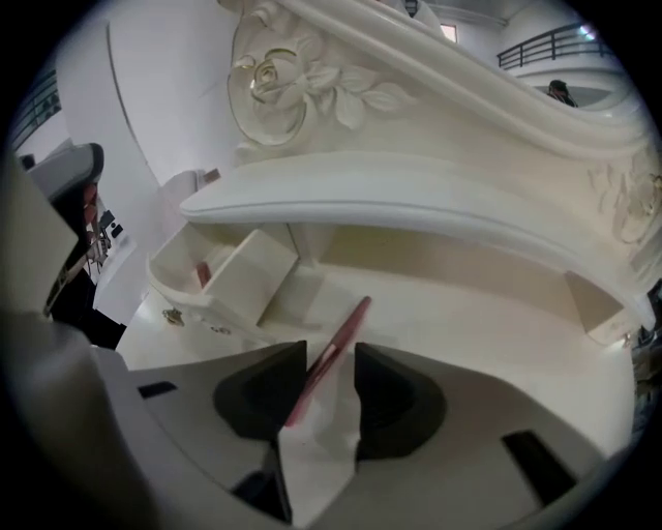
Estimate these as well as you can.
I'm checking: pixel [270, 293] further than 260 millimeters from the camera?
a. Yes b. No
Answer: b
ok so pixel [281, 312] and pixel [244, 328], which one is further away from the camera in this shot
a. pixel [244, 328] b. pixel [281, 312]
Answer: b
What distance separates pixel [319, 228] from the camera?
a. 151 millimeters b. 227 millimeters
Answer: a
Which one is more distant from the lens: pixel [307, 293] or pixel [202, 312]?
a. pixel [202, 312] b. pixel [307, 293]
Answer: b
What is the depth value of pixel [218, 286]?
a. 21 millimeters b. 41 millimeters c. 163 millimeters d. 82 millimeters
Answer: d
